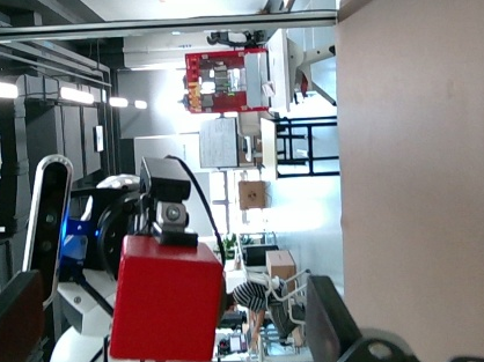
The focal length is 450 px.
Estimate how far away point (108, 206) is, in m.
0.465
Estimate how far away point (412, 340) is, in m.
0.941
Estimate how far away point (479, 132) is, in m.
0.670
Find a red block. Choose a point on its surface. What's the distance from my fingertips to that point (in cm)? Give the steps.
Where the fingertips would meet: at (178, 285), depth ≈ 16.4 cm
Red block: at (170, 285), depth ≈ 27.4 cm
Ahead = object depth - fingertip depth = 27.4 - 16.4 = 11.0 cm
Right of the fingertips ≈ -1.2 cm
Down from the fingertips ≈ 4.0 cm
Distance = sqrt(ahead^2 + right^2 + down^2) = sqrt(11.0^2 + (-1.2)^2 + 4.0^2) = 11.8 cm
